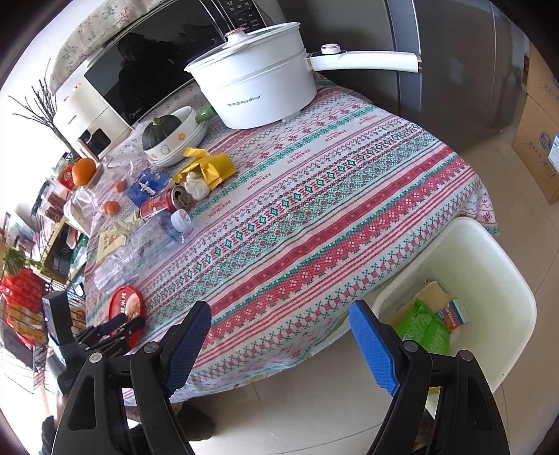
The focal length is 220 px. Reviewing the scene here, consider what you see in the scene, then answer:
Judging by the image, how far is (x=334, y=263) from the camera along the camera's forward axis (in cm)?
21.6

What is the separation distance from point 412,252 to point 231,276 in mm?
208

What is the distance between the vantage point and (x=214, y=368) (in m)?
0.211

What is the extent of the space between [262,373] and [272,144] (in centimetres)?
36.3

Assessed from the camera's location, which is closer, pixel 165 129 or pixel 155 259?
pixel 155 259

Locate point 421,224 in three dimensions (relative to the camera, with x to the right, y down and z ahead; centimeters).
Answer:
(15.2, -2.3, 19.8)

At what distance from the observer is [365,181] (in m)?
0.245

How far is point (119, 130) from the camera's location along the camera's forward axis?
47.7 centimetres

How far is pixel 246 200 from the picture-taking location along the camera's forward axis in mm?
300

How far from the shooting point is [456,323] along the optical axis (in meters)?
0.339

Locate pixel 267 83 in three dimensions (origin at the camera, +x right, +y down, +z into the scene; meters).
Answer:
(-0.022, -0.268, 0.279)

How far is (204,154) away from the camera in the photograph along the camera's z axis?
34.7 cm

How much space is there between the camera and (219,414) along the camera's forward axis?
0.455m

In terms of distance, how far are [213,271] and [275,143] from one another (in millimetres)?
233

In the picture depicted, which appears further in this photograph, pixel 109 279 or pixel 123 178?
pixel 123 178

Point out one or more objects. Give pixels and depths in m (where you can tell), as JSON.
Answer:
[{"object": "white electric pot", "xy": [258, 91], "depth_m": 0.289}, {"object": "white bin", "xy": [496, 277]}]

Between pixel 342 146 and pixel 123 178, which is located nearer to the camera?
pixel 342 146

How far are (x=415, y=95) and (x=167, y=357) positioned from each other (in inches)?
21.33
